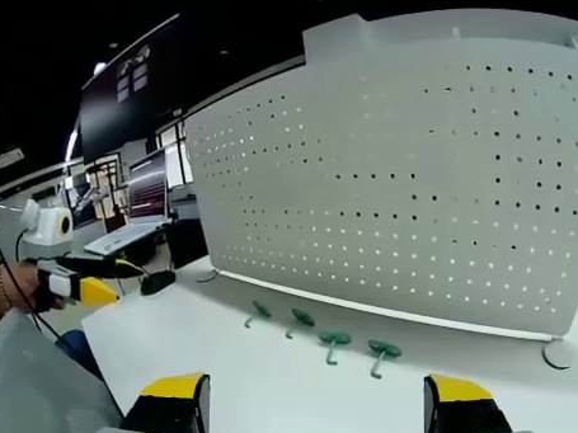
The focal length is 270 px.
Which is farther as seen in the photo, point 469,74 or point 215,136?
point 215,136

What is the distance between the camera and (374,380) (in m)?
0.246

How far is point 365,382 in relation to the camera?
24.5cm

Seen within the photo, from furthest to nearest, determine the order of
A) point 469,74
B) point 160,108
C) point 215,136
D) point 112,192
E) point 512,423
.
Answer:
1. point 112,192
2. point 160,108
3. point 215,136
4. point 469,74
5. point 512,423

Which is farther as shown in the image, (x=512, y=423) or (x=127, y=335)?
(x=127, y=335)

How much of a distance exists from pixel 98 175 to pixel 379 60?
5.247 metres

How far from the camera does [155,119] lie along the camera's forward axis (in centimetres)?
69.8

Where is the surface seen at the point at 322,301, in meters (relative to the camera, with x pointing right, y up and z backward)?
(0.055, -0.143, -0.434)

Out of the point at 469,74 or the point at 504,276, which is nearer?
the point at 469,74

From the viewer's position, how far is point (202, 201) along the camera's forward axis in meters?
0.587

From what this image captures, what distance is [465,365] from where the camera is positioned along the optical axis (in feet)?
0.744

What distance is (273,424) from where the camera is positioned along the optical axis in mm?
208

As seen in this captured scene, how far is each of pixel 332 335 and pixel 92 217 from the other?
5047 millimetres

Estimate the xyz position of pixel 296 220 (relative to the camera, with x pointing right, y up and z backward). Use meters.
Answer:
(0.012, -0.006, -0.428)

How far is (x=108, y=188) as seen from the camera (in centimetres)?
387.5

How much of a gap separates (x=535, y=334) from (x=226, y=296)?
53.5 cm

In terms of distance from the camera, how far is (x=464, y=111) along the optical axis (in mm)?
236

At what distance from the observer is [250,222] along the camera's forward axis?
0.500 meters

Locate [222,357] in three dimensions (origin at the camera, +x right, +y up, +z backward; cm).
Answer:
(-9.5, -19.0, -32.5)

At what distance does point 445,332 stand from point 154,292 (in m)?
0.604

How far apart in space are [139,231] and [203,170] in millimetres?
412

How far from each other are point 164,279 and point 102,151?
0.613 m

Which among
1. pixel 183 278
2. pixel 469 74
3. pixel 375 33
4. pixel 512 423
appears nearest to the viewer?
pixel 512 423
